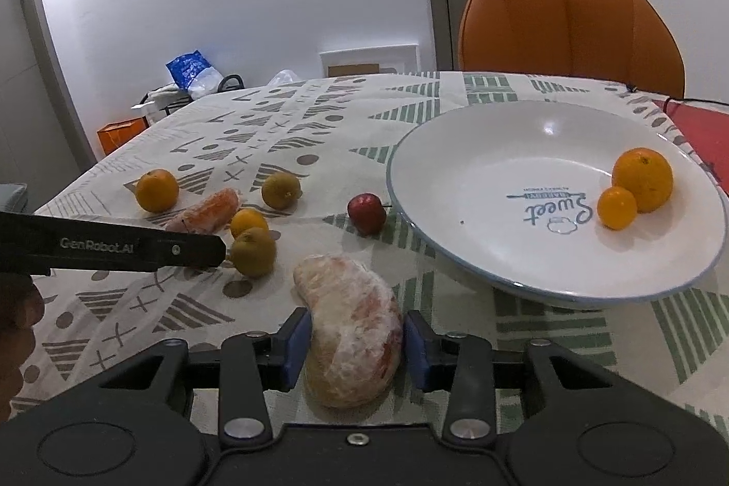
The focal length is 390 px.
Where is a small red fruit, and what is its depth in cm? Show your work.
Position in the image: (365, 209)
Opposite edges: (358, 195), (377, 232)
Size in the image = √((377 - 358)² + (232 - 195)²) = 42 px
Actual size ≈ 2.5 cm
Distance = focal length × actual size / size in the image = 390 × 2.5 / 42 = 23.2 cm
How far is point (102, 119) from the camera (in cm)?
226.0
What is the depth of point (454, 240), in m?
0.20
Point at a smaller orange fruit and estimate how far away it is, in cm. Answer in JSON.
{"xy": [617, 204], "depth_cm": 18.2}
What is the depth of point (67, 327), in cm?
19.6
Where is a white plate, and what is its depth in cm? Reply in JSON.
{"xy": [502, 188], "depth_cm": 24.1}
